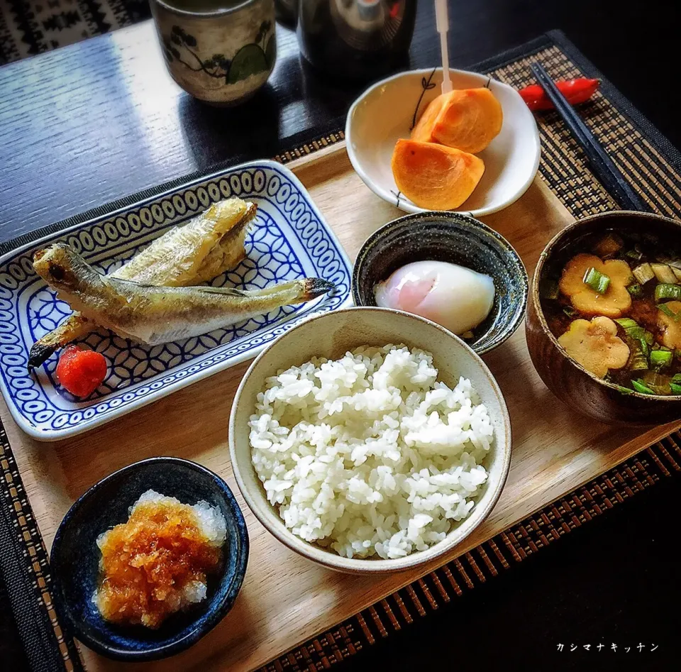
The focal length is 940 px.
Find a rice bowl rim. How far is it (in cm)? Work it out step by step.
Pixel: (371, 563)
Edge pixels: (233, 470), (509, 457)
Span in the image = √((509 − 233)² + (470 − 457)²) = 276 px
Actual span ≈ 11.2 cm
Distance = focal length × actual span ÷ span in the image = 940 × 11.2 ÷ 276 = 38.1 cm
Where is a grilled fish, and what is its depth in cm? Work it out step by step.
Pixel: (159, 302)
Edge pixels: (37, 272), (327, 292)
Span in the image = √((327 − 37)² + (292 − 272)²) = 291 px
Actual span ≈ 14.4 cm
Distance = focal length × actual span ÷ span in the image = 940 × 14.4 ÷ 291 = 46.5 cm
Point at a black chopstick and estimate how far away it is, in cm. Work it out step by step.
Pixel: (591, 146)
Edge pixels: (531, 64), (645, 211)
Span in the image = √((645 − 531)² + (211 − 64)²) = 186 px
Actual span ≈ 10.6 cm
Distance = focal length × actual span ÷ span in the image = 940 × 10.6 ÷ 186 = 53.6 cm
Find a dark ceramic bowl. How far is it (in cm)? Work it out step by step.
Pixel: (114, 512)
Edge pixels: (84, 643), (205, 468)
Span in the image = √((205 − 84)² + (643 − 468)²) = 213 px
Actual span ≈ 8.8 cm
Distance = focal length × actual span ÷ span in the image = 940 × 8.8 ÷ 213 = 38.8 cm
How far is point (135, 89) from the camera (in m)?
0.60
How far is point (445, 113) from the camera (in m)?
0.52
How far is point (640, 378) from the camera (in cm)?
42.8
